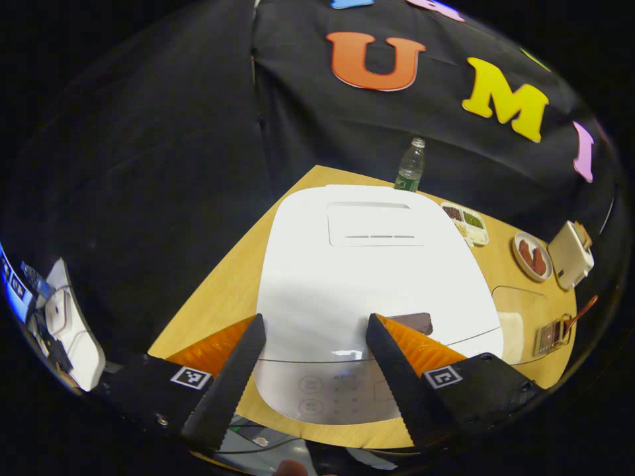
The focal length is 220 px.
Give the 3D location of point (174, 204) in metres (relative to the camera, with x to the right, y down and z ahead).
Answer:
(-0.469, -0.125, 0.573)

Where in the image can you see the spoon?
[592, 301]

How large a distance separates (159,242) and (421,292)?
2.514ft

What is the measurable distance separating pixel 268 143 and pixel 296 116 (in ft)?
0.533

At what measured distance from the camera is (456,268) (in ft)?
0.602

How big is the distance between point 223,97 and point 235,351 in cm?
73.7

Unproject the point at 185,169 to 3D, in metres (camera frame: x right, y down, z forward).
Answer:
(-0.417, -0.245, 0.540)

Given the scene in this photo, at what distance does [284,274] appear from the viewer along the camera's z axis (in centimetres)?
18.6

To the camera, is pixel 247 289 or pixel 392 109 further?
pixel 392 109

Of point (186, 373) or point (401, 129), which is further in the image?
point (401, 129)

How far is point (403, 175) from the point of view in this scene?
430 millimetres

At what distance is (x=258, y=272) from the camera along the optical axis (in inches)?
14.11

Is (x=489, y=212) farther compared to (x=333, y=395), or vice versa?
(x=489, y=212)

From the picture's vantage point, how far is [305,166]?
2.413 ft

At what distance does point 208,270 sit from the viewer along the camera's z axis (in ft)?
2.675

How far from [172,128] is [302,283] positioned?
62.8 cm

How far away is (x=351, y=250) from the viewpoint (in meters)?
0.205

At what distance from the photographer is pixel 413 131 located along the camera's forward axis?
0.531 meters

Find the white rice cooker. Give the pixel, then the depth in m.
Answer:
[363,277], 0.183 m

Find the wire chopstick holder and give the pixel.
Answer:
(552, 334)
